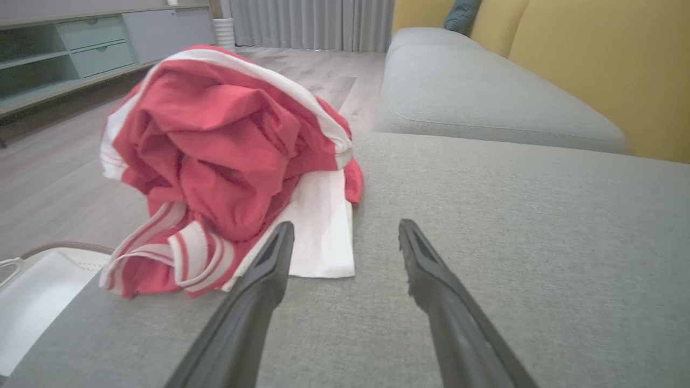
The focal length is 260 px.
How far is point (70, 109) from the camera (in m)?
1.549
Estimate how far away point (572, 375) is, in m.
0.149
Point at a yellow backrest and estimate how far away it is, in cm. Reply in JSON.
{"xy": [605, 46], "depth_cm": 69.5}
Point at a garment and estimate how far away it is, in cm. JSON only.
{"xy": [219, 132], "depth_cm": 17.1}
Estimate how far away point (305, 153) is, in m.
0.248
